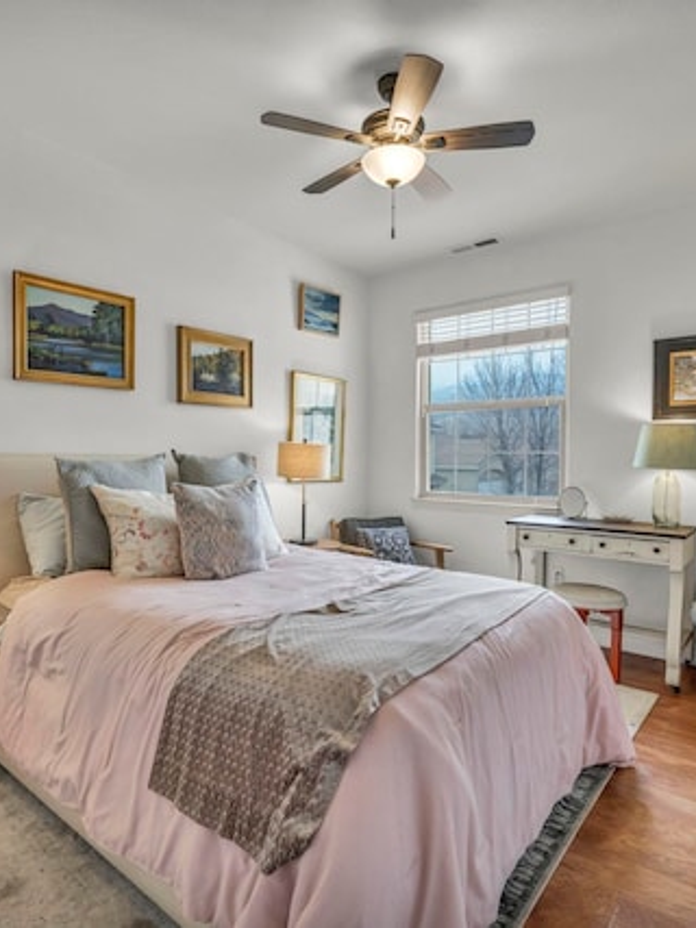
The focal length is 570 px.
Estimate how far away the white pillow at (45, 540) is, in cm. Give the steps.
Edges: (39, 493), (43, 577)
Real span: about 37.0 cm
Span in pixels = sqrt((43 - 39)^2 + (577 - 493)^2) = 84 px
Depth = focal length * real span / span in pixels = 570 * 37.0 / 84 = 251.1 cm
